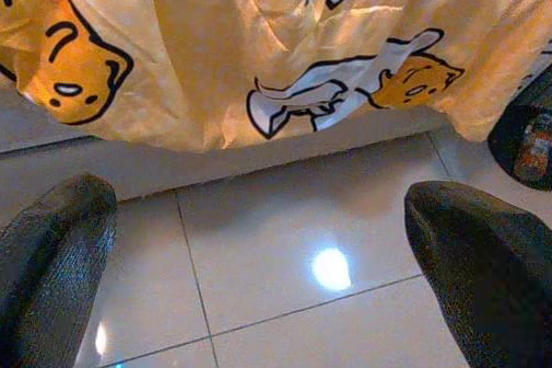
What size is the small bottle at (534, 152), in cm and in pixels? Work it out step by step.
Physical span ≈ 14.1 cm
Edge pixels: (527, 181), (544, 113)
Span in the image = √((544 - 527)² + (181 - 113)²) = 70 px
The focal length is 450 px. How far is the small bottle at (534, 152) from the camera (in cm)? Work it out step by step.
Distance from the camera = focal length · physical span / span in the image = 450 · 14.1 / 70 = 90.6 cm
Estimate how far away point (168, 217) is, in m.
0.782
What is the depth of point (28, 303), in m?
0.062
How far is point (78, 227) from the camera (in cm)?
7.9
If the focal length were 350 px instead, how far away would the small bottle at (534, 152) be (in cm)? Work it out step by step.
Distance from the camera = focal length · physical span / span in the image = 350 · 14.1 / 70 = 70.5 cm
